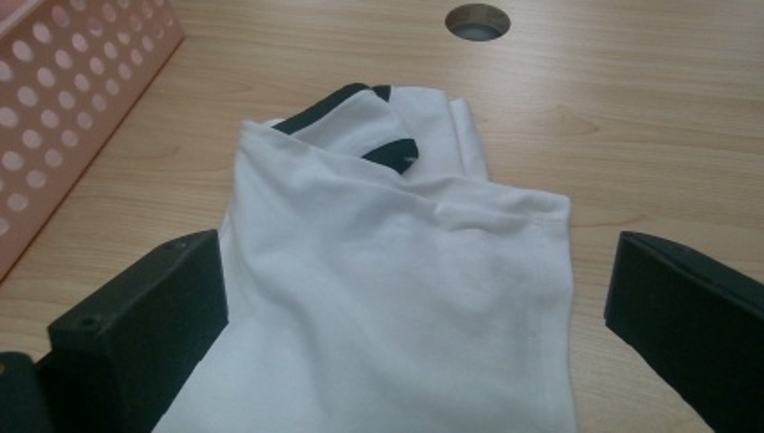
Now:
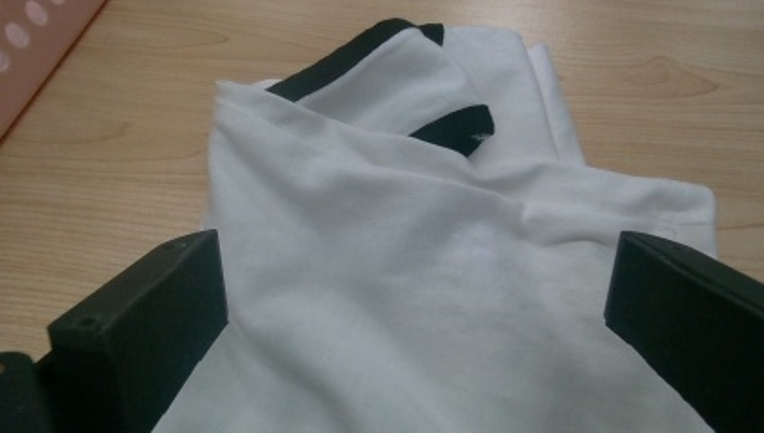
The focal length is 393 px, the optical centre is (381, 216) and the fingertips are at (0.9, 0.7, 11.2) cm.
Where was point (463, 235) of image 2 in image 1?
[392, 220]
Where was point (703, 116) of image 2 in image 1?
[583, 149]
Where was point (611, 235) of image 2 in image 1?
[494, 225]
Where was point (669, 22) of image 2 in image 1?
[572, 81]
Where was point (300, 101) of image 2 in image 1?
[292, 135]
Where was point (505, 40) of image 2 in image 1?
[434, 96]
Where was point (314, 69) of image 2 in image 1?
[303, 114]
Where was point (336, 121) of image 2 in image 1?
[315, 147]
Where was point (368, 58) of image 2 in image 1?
[337, 108]
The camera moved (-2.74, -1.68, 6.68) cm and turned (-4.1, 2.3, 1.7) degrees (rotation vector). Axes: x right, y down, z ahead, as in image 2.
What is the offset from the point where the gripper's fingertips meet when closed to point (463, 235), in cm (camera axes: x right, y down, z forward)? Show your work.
Match in image 1: (392, 220)
Lens distortion: small
Corrected for the turn = (392, 220) rotated by (4.1, -2.3, -1.7) degrees = (376, 192)
Shift in x = 376 − 463 = -87 px
Pixels from centre = 376 − 381 = -5 px
Depth = (focal length × move right − pixels from centre × move ahead) / shift = (393 × (-2.74) − (-5) × 6.68) / (-87) = (-1076.82 − (-33.4)) / (-87) = -1043.42 / (-87) = 12.0 cm
Right of the camera = (x − centre x) × depth / focal length = (463 − 381) × 12.0 / 393 = 2.5 cm
Down from the camera = (y − centre y) × depth / focal length = (235 − 216) × 12.0 / 393 = 0.6 cm
From the fingertips = (right, down, depth) − fingertips = (2.5, 0.6, 12.0) − (0.9, 0.7, 11.2) = (1.6, -0.1, 0.8) cm
Between the fingers? maybe
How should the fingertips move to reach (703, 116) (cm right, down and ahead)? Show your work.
Match in image 1: (583, 149)
Lens distortion: small
Corrected for the turn = (583, 149) rotated by (4.1, -2.3, -1.7) degrees = (564, 116)
Shift in x = 564 − 703 = -139 px
Pixels from centre = 564 − 381 = 183 px
Depth = (focal length × move right − pixels from centre × move ahead) / shift = (393 × (-2.74) − 183 × 6.68) / (-139) = (-1076.82 − 1222.44) / (-139) = -2299.26 / (-139) = 16.5 cm
Right of the camera ≈ 13.7 cm
Down from the camera ≈ -4.2 cm
From the fingertips = (right, down, depth) − fingertips = (13.7, -4.2, 16.5) − (0.9, 0.7, 11.2) = (12.8, -4.9, 5.3) cm
Between the fingers? no
